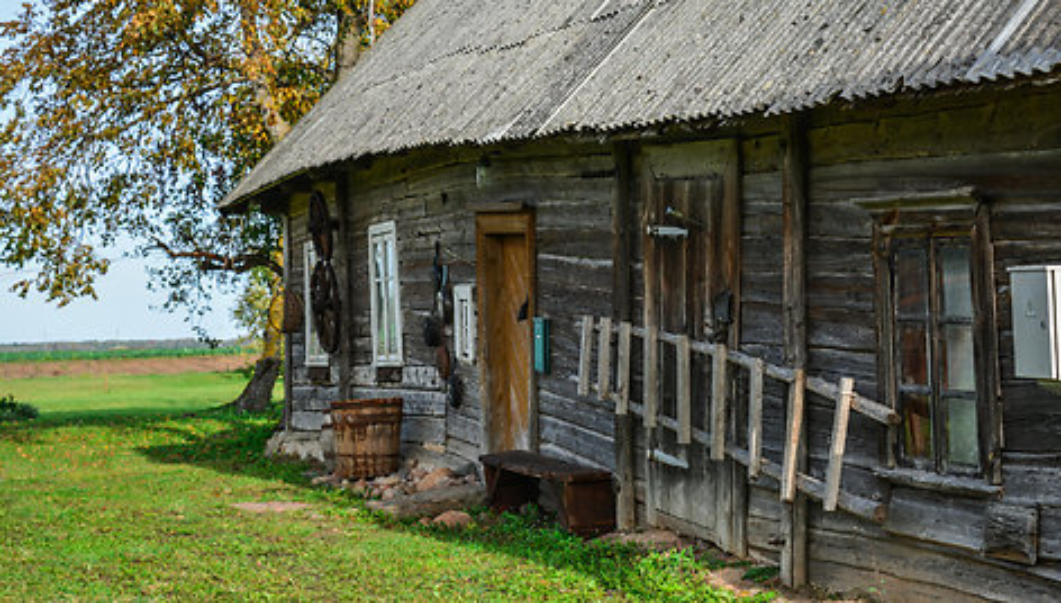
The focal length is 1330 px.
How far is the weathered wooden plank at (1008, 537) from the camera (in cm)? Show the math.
Edge pixels: (1012, 504), (1012, 562)
Real span ≈ 27.2 cm
Span in pixels = 562 - 504 = 58 px
Depth = focal length * real span / span in pixels = 1330 * 27.2 / 58 = 623.7 cm
